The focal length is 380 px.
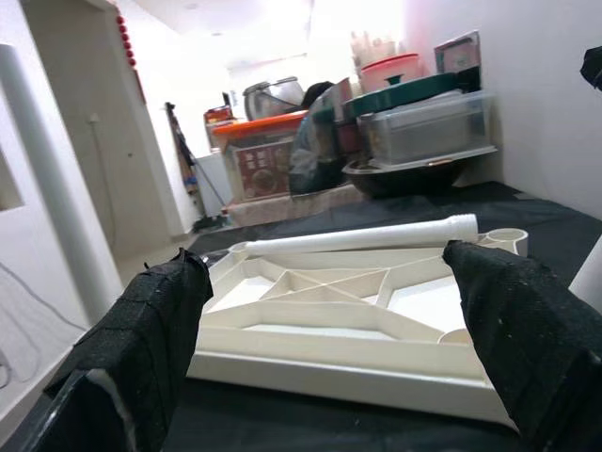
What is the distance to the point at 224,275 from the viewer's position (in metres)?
0.634

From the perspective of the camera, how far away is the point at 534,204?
0.743 m

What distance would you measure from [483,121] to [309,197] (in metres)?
0.569

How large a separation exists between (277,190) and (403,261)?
0.796m

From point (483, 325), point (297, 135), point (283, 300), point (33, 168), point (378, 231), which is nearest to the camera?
point (483, 325)

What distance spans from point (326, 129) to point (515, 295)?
1272mm

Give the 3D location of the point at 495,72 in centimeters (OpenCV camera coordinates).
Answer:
(43.4, -33.9, 86.1)

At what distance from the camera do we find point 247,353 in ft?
1.334

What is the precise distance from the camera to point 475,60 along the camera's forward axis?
36.12 inches

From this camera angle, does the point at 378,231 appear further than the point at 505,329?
Yes

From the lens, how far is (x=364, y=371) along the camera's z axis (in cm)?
32.7

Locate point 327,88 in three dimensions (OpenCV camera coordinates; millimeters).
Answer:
(86, -475, 1348)

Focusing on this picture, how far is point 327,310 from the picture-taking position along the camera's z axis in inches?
18.27

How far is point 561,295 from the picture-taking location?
7.0cm

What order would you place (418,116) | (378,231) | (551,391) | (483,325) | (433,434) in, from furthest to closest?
1. (418,116)
2. (378,231)
3. (433,434)
4. (483,325)
5. (551,391)

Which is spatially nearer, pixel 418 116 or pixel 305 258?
pixel 305 258

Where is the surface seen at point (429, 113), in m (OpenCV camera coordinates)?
(0.292, -0.254, 0.885)

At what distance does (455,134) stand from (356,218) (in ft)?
1.043

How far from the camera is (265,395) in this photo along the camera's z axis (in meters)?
0.377

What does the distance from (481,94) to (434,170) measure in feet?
0.651

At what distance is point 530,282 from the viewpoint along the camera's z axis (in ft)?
0.241

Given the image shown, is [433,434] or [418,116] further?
[418,116]

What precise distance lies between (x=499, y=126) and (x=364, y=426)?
0.802 meters
